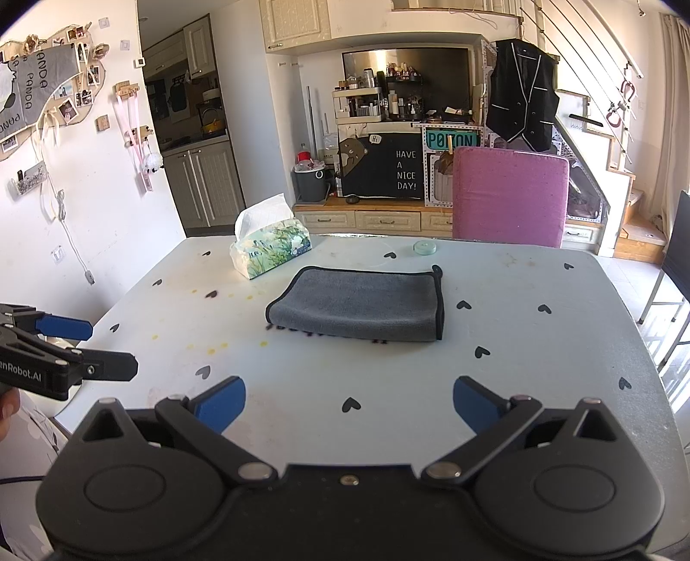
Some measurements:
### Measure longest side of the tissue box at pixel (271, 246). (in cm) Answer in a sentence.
The longest measurement of the tissue box at pixel (271, 246) is around 18.1 cm.

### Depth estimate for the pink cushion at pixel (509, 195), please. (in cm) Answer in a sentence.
The distance from the camera to the pink cushion at pixel (509, 195) is 167.9 cm.

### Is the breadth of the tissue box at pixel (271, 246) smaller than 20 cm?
yes

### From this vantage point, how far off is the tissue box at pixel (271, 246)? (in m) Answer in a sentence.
The estimated depth of the tissue box at pixel (271, 246) from the camera is 0.679 m.

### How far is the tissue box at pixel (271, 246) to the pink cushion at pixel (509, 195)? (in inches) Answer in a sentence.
The real-world distance between the tissue box at pixel (271, 246) and the pink cushion at pixel (509, 195) is approximately 62.1 in.

